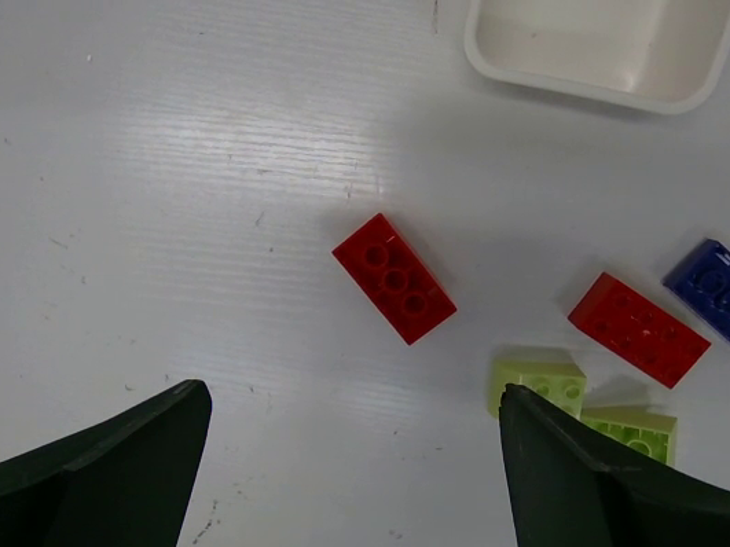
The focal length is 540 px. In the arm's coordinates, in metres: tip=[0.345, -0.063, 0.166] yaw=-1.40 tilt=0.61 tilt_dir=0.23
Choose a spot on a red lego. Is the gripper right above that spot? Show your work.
Red lego: pixel (374, 254)
Going straight down, the gripper lands at: (367, 298)
Error right in the image ≈ 0.004 m
Error up in the image ≈ 0.022 m
Image right, in the arm's axes = (cos(yaw), sin(yaw)) = (cos(-1.40), sin(-1.40)) = (0.170, -0.985)
Image up, in the arm's axes = (-sin(yaw), cos(yaw)) = (0.985, 0.170)
Move = error right × image right + error up × image up = 0.004 × (0.170, -0.985) + 0.022 × (0.985, 0.170) = (0.022, 0.000) m
New position = tip + move = (0.345, -0.063) + (0.022, 0.000) = (0.367, -0.063) m
Distance to move = √(0.022² + 0.000²) = 0.022 m
Lined up (within 0.02 m)? 0.022 ≥ 0.02, so no
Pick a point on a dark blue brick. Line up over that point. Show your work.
Dark blue brick: pixel (714, 282)
Going straight down, the gripper lands at: (367, 298)
Error right in the image ≈ 0.178 m
Error up in the image ≈ 0.010 m
Image right, in the arm's axes = (cos(yaw), sin(yaw)) = (cos(-1.40), sin(-1.40)) = (0.170, -0.985)
Image up, in the arm's axes = (-sin(yaw), cos(yaw)) = (0.985, 0.170)
Move = error right × image right + error up × image up = 0.178 × (0.170, -0.985) + 0.010 × (0.985, 0.170) = (0.040, -0.174) m
New position = tip + move = (0.345, -0.063) + (0.040, -0.174) = (0.385, -0.237) m
Distance to move = √(0.040² + (-0.174)²) = 0.179 m
Lined up already (within 0.02 m)? 0.179 ≥ 0.02, so no
